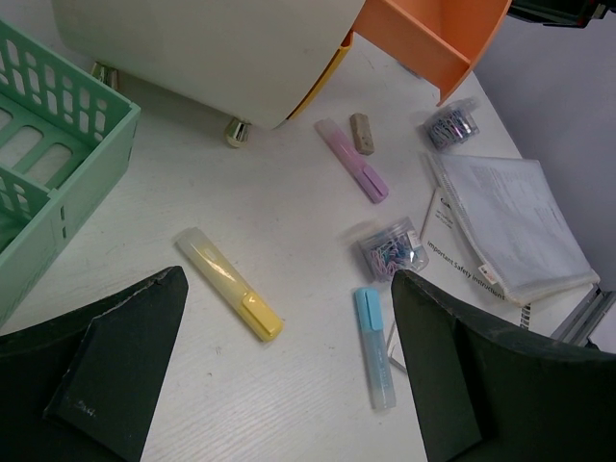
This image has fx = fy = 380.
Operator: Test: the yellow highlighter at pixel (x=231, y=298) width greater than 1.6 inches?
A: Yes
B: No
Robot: B
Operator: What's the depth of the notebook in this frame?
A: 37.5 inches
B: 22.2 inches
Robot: B
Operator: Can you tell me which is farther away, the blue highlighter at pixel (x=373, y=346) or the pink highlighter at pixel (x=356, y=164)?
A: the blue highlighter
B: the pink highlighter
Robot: B
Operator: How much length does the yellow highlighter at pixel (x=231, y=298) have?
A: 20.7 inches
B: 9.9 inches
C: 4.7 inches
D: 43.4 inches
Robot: C
